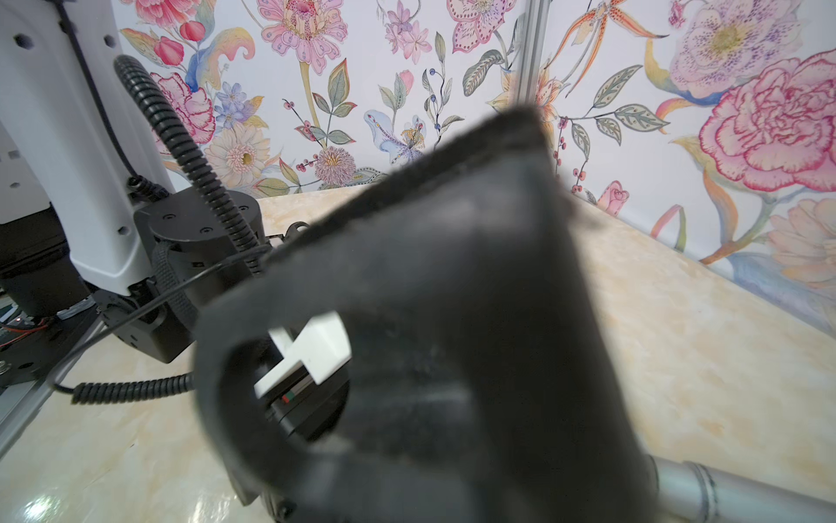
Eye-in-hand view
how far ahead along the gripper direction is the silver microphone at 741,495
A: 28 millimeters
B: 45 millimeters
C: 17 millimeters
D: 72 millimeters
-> A
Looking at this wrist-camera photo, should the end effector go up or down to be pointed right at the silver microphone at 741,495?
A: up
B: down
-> B
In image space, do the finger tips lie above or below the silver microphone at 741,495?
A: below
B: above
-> B
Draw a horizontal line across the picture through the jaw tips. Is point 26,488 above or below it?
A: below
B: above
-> A
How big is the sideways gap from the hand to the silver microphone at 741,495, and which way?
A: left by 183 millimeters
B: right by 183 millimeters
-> B
